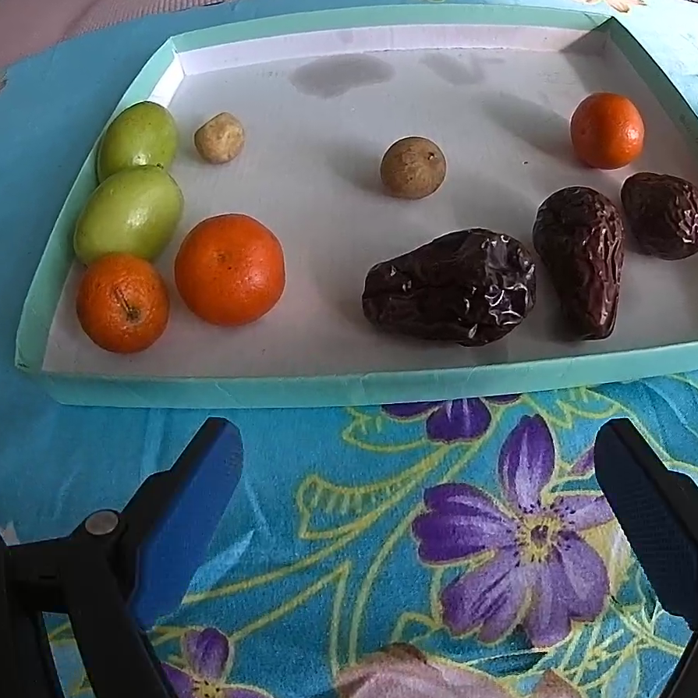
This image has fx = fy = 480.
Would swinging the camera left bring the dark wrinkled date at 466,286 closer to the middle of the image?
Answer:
no
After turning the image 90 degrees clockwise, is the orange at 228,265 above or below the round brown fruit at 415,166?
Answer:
above
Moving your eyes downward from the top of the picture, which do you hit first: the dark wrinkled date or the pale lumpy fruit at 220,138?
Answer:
the pale lumpy fruit
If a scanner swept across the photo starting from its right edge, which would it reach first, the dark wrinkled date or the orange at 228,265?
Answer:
the dark wrinkled date
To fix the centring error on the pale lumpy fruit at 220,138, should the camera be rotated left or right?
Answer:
left
